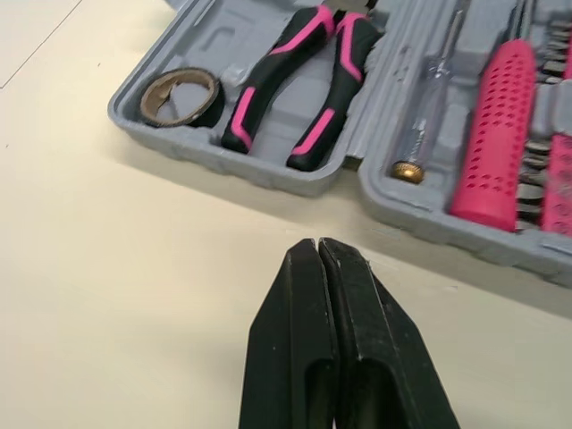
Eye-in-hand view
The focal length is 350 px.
### Is it the spot at x=281, y=111 or the spot at x=335, y=288 that's closer to the camera?
Options: the spot at x=335, y=288 | the spot at x=281, y=111
the spot at x=335, y=288

### Estimate how far from the lens the spot at x=256, y=127 is.
Options: 1253 mm | 637 mm | 164 mm | 323 mm
164 mm

### From this vantage point, how far off is the spot at x=387, y=114?
Options: 71 mm | 150 mm | 320 mm | 681 mm
150 mm

### How far is the spot at x=466, y=172 from me, looking through this camera?
Options: 66 mm | 294 mm | 140 mm | 31 mm
140 mm

### Is it the spot at x=205, y=38 or the spot at x=527, y=155 that's closer to the camera?
Options: the spot at x=527, y=155 | the spot at x=205, y=38
the spot at x=527, y=155

